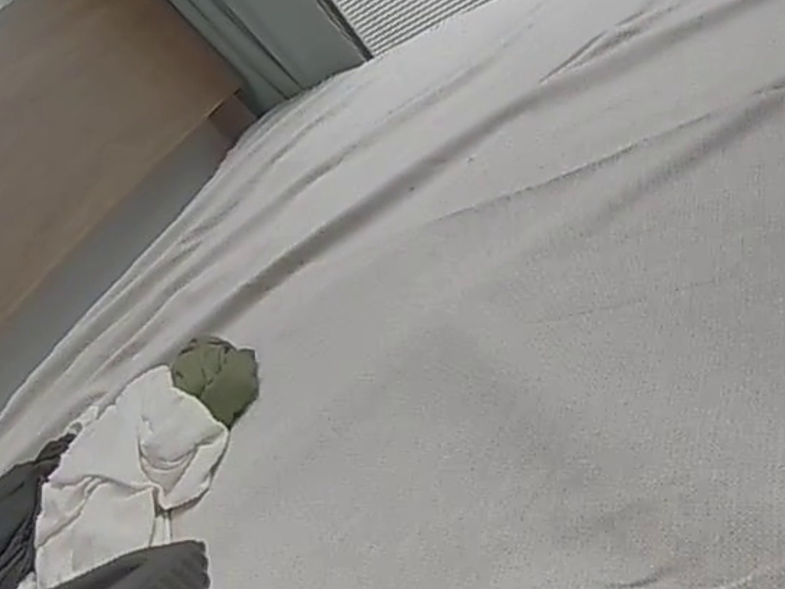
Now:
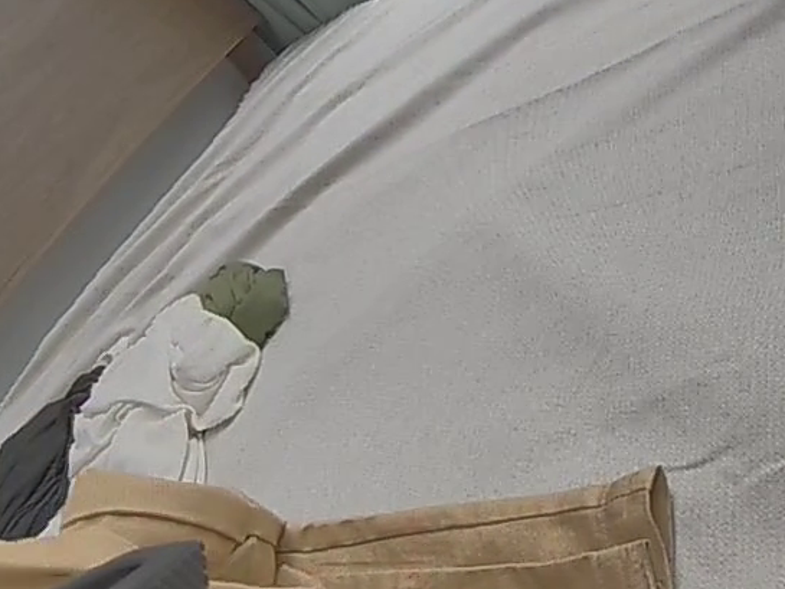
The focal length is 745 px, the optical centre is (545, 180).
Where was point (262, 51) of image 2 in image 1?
[244, 114]
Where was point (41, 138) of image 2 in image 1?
[19, 192]
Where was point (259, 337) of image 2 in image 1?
[227, 419]
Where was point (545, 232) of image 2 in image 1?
[508, 336]
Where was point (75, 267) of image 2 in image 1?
[47, 322]
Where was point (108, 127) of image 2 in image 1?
[86, 183]
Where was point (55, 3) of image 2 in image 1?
[39, 56]
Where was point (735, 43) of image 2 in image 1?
[699, 154]
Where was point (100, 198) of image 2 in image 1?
[75, 253]
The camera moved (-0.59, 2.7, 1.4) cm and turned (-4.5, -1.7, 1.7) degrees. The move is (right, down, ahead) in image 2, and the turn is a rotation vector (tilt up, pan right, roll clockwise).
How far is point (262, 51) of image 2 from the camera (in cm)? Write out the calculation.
Match in image 1: (244, 114)
Lens distortion: too large to triangulate
Depth ≈ 145.2 cm
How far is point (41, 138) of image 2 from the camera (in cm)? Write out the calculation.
Match in image 1: (19, 192)
Lens distortion: too large to triangulate
Depth ≈ 102.8 cm
